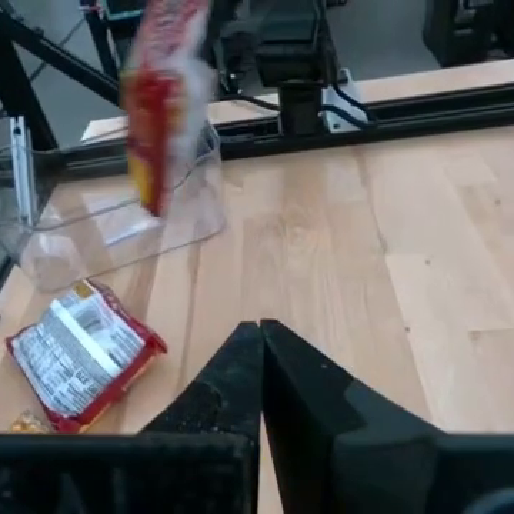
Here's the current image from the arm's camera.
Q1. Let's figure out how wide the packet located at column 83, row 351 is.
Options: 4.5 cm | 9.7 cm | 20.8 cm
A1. 9.7 cm

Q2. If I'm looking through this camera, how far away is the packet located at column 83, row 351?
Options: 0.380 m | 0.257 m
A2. 0.380 m

